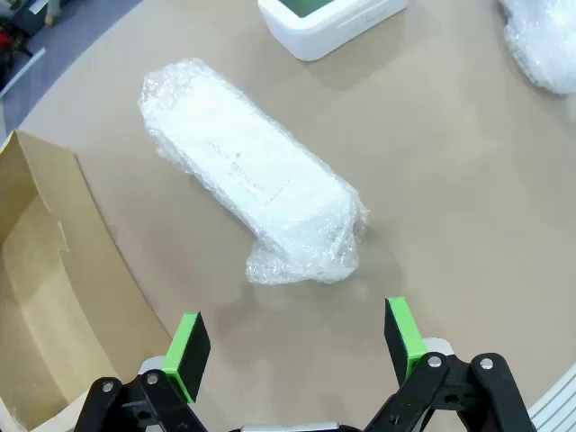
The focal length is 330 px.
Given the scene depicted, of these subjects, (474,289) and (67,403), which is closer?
(474,289)

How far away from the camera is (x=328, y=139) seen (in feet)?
0.84

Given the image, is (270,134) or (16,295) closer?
(270,134)

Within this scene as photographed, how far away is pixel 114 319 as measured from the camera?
0.21 m

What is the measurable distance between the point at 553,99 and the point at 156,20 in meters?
0.43

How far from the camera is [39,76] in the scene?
61.70 inches

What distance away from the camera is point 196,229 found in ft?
0.87

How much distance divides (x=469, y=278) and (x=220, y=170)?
19.8 cm

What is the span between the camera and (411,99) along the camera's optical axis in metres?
0.25

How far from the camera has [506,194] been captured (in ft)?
0.74

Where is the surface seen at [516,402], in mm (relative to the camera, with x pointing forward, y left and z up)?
(67, -64, -52)

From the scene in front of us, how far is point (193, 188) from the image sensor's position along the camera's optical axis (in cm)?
26.9

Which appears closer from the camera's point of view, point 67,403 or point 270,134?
point 270,134

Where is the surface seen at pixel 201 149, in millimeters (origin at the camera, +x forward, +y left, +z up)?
(186, 53, 42)

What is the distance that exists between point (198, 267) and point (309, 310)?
97 millimetres

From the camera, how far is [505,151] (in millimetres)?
230

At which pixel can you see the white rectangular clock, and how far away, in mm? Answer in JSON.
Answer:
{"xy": [328, 22], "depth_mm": 219}

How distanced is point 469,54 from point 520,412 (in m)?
0.29
